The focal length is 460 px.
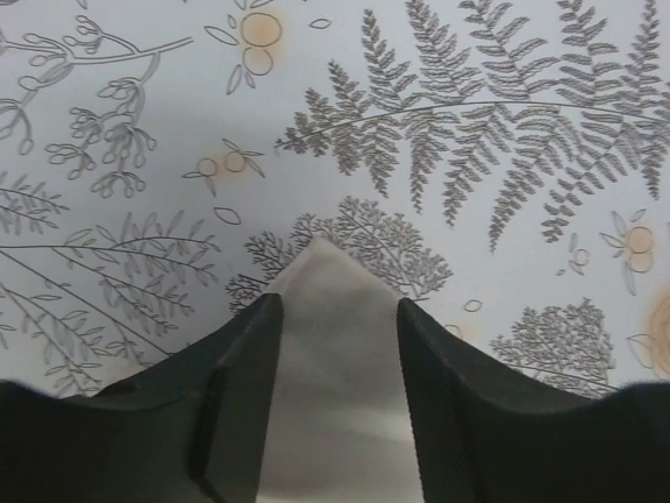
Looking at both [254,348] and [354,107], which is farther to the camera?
[354,107]

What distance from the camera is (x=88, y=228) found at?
14.5 cm

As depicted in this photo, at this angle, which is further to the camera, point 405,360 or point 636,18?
point 636,18

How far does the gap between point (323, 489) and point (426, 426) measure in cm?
7.7

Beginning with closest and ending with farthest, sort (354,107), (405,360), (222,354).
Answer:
(222,354) < (405,360) < (354,107)

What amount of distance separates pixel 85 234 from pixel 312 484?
11.3cm

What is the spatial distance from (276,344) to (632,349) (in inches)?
5.32

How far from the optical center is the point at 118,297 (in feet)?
0.49

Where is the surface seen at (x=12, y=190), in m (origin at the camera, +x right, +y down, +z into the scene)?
(-0.101, -0.019, 0.142)

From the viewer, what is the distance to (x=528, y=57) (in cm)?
15.8

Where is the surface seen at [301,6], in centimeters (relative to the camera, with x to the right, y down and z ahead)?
(-1.1, -7.9, 14.7)

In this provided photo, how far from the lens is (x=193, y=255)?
0.491ft

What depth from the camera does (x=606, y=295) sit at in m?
0.17

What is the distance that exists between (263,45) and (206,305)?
8.7 centimetres

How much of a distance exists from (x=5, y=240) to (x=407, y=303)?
0.13 metres

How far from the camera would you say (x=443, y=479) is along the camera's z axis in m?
0.08

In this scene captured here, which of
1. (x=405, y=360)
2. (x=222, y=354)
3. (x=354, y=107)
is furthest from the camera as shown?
(x=354, y=107)

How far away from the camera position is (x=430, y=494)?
3.75 inches

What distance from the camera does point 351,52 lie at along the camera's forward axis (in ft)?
0.49

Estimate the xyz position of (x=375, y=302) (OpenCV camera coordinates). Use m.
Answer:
(0.014, 0.017, 0.154)

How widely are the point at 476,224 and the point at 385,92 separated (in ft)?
0.18

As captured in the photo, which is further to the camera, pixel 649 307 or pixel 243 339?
pixel 649 307

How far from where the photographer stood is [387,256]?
6.19 inches
